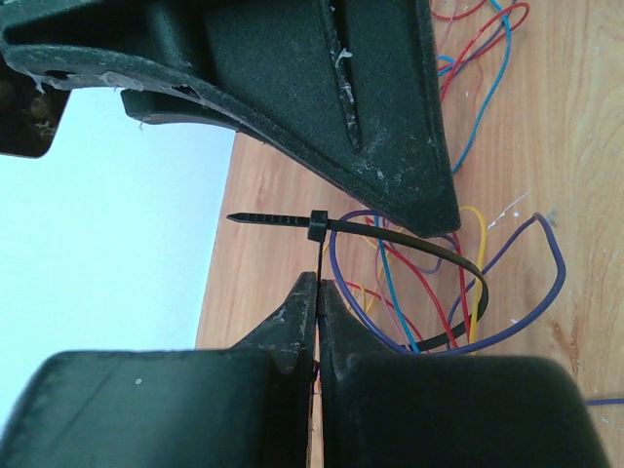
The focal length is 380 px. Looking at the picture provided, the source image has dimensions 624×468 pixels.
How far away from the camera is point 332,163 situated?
0.101 meters

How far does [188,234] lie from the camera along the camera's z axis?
0.597 metres

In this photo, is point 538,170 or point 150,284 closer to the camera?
point 538,170

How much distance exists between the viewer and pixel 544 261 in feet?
0.584

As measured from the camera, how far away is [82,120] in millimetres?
537

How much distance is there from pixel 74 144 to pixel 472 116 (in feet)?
1.735

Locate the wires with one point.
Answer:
[432, 293]

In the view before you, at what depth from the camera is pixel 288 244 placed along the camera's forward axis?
0.393 metres

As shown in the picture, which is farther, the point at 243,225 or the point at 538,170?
the point at 243,225

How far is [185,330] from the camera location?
1.887 feet

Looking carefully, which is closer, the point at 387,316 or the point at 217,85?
the point at 217,85

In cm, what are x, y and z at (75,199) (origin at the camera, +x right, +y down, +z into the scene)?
(-33.4, -5.3, 52.0)

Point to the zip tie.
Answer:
(412, 241)

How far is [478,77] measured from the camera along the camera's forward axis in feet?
0.779

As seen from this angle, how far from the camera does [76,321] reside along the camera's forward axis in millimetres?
502

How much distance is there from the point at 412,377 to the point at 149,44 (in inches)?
3.95

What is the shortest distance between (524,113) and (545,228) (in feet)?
0.221

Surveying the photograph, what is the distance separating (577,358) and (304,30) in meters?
0.165

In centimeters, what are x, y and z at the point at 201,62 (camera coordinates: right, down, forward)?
(-2.8, -4.2, 9.2)
